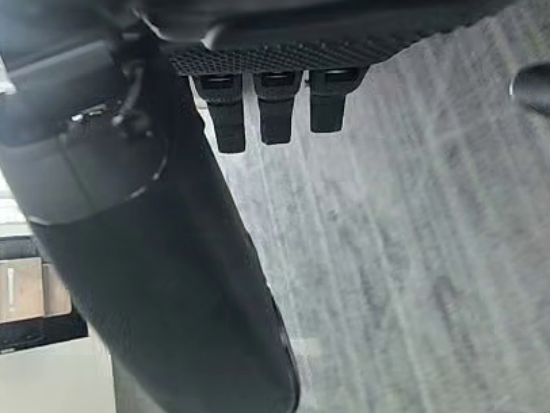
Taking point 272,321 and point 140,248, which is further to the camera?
point 272,321

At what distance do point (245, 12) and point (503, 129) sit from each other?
69.3 cm

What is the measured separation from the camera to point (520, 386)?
66.2cm

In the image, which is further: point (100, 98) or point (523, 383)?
point (523, 383)

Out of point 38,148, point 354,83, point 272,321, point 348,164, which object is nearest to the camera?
point 38,148

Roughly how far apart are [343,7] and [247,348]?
0.066 meters

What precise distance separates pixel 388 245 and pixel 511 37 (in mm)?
402

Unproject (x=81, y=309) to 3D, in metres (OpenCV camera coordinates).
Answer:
(-0.036, 0.019, 0.073)

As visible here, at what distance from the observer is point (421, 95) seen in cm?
75.2

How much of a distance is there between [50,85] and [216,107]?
100 millimetres

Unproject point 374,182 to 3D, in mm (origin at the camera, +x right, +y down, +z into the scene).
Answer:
(195, -49, 843)

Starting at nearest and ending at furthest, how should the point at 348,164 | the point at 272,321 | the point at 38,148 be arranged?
the point at 38,148, the point at 272,321, the point at 348,164

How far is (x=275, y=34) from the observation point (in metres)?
0.063

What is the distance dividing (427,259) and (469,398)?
0.222 meters

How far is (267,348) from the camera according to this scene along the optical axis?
90 millimetres

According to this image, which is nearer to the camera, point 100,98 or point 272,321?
point 100,98

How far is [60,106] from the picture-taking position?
0.058 metres

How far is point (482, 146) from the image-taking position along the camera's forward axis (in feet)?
2.223

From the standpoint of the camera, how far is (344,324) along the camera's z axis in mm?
926

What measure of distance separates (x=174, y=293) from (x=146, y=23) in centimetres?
4.6

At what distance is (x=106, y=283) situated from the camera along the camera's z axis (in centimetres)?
6.9

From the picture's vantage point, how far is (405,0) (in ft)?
0.189

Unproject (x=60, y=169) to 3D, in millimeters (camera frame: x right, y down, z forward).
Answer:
(-34, -6, 60)
